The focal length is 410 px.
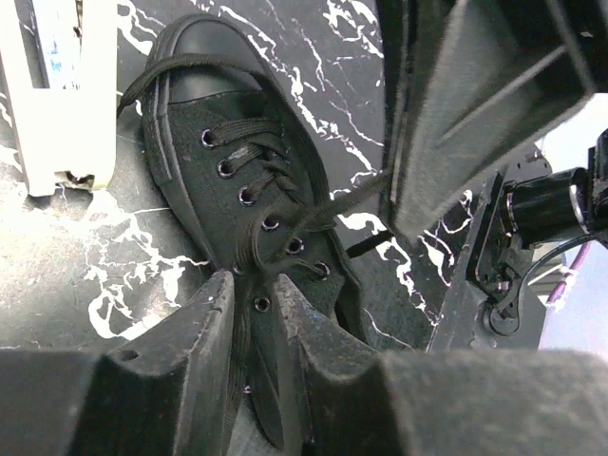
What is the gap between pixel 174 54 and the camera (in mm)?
186

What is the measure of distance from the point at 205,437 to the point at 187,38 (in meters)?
0.179

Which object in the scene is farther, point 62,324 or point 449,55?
point 62,324

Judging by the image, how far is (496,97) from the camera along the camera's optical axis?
148 millimetres

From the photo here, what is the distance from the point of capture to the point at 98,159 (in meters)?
0.176

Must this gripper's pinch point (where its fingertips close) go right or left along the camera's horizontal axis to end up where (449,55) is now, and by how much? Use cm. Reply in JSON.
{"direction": "right", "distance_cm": 6.4}

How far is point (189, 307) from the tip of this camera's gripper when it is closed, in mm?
44

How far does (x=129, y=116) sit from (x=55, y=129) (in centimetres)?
5.3

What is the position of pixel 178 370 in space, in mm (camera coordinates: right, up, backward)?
(-19, -22, -61)

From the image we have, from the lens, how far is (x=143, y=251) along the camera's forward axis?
8.13 inches

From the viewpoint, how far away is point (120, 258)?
0.199 meters

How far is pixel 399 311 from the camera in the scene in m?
0.310

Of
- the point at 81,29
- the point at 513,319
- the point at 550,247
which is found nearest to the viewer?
the point at 81,29

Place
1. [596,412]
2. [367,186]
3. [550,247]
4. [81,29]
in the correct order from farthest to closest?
[550,247] → [81,29] → [367,186] → [596,412]

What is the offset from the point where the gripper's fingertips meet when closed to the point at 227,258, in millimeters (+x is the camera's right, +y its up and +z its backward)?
(-17, 5, -44)

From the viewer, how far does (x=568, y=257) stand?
472 mm

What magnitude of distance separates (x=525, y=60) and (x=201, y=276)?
173mm

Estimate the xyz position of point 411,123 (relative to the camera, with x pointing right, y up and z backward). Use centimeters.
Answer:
(3.6, 3.6, -14.6)

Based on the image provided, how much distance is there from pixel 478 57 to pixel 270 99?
0.099m

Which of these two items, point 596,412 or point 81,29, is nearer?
point 596,412

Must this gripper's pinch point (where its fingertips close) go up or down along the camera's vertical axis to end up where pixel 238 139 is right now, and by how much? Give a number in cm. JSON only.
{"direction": "up", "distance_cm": 6.2}

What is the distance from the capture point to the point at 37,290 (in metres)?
0.174

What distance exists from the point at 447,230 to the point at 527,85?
21.6 cm

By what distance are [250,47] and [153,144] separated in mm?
75

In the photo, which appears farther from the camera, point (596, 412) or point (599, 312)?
point (599, 312)

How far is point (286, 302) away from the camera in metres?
0.112

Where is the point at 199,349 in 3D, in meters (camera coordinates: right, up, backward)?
(-0.021, -0.024, -0.079)
